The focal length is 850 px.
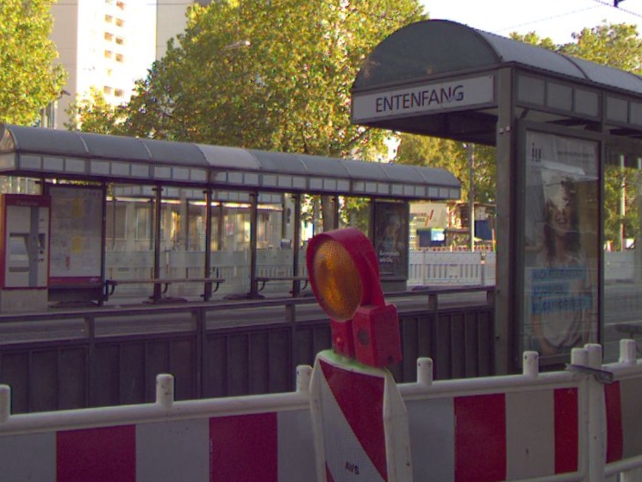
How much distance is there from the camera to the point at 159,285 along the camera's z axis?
17.2 m

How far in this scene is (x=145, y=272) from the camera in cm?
1688

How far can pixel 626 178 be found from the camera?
27.6ft

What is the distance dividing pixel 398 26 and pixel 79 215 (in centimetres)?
944

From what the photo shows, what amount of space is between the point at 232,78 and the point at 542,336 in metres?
44.3

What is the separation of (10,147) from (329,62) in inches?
1253

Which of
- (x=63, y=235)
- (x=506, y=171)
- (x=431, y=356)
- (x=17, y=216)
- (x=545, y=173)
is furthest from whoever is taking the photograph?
(x=63, y=235)

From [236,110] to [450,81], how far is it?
42.5 metres

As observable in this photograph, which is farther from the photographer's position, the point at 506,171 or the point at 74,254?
the point at 74,254

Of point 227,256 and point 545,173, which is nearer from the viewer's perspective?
point 545,173

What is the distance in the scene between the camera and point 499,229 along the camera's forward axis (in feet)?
22.7

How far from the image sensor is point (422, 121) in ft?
29.2

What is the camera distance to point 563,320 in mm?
7606

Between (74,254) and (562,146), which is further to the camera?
(74,254)

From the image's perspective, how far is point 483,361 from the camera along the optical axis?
6.85 metres

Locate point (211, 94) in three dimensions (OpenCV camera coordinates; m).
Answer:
(-6.87, -8.81, 52.51)

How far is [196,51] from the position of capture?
5385 centimetres

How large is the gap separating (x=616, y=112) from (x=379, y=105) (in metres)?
2.14

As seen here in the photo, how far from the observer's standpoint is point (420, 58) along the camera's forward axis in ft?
24.4

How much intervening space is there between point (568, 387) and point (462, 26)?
303cm

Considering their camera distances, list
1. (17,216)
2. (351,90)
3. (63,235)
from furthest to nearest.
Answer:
(63,235)
(17,216)
(351,90)

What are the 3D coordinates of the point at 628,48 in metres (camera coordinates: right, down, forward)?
(23.34, -14.42, 71.00)

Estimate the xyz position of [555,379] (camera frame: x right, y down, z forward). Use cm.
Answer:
(189, 110, 754)
